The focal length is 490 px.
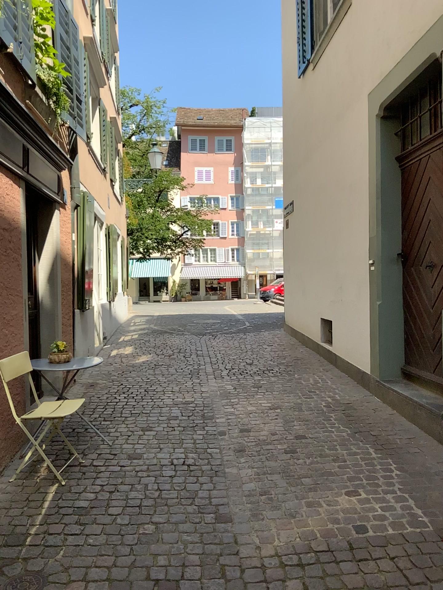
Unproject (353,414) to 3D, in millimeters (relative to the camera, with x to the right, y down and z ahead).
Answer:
(1182, 1102, 4457)

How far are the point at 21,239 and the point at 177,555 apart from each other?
2.58m

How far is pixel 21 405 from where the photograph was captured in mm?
3506

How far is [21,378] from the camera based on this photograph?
3490mm

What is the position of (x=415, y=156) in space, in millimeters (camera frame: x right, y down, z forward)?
(1848, -1309, 4715)

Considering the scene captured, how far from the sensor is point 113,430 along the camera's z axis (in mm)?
4133

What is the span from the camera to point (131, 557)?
241 centimetres

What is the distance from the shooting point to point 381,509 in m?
2.81

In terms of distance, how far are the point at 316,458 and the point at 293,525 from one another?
911mm

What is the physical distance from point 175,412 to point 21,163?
2.57 metres

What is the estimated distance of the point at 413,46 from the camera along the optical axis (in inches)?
162

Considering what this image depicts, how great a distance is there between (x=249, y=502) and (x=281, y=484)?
0.31m

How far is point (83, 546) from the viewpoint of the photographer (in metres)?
2.50

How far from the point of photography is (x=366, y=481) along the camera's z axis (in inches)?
124

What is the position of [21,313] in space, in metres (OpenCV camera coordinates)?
(-1.56, 0.16, 3.82)

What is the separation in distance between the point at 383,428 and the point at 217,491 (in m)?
1.69

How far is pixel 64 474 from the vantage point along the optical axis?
328 cm

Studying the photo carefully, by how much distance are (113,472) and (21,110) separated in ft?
9.03
